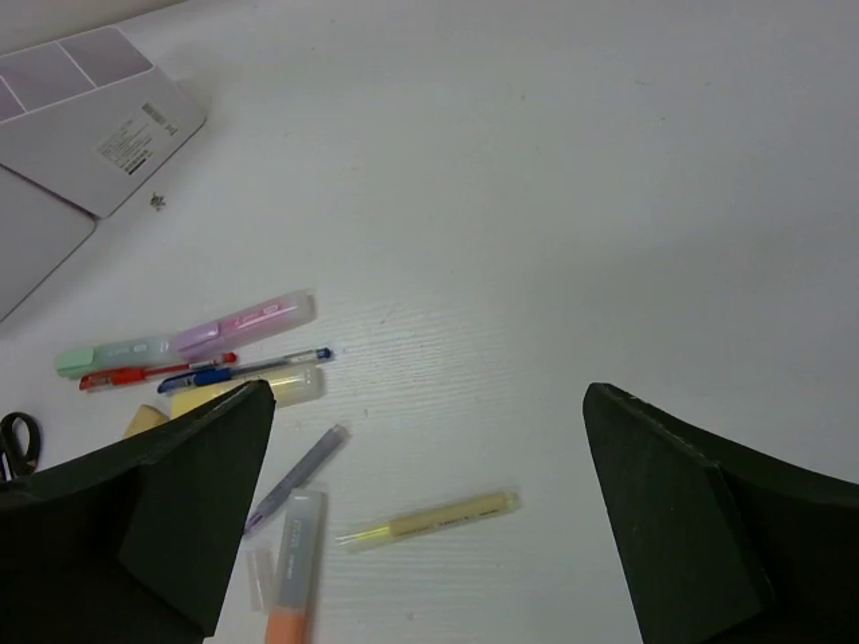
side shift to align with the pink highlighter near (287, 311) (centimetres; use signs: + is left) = +11
